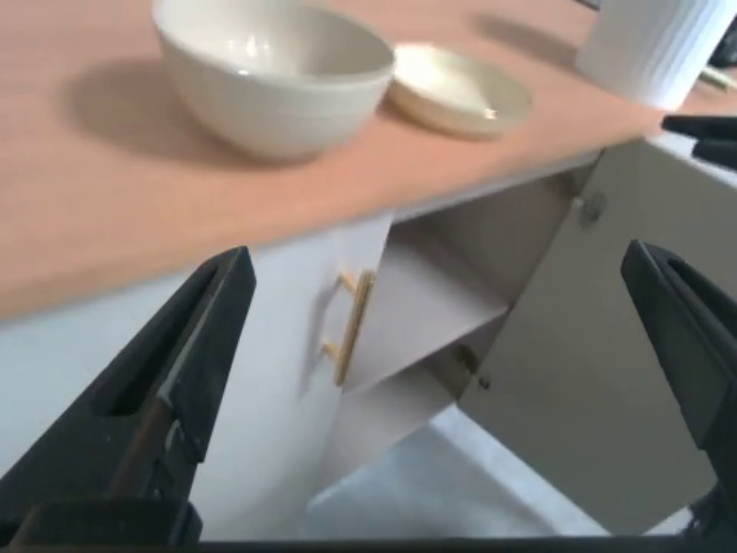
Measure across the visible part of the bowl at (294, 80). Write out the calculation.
Physical size ≈ 12.3 cm
Opposite edges: (172, 80), (389, 80)
Apparent size = 389 - 172 = 217 px
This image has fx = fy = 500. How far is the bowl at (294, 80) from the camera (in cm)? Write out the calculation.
Depth = focal length * physical size / apparent size = 500 * 12.3 / 217 = 28.3 cm
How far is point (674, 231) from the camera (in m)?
0.64
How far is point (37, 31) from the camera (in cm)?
35.2
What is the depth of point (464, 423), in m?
1.19
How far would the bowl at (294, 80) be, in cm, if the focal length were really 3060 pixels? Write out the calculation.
Depth = focal length * physical size / apparent size = 3060 * 12.3 / 217 = 173.4 cm
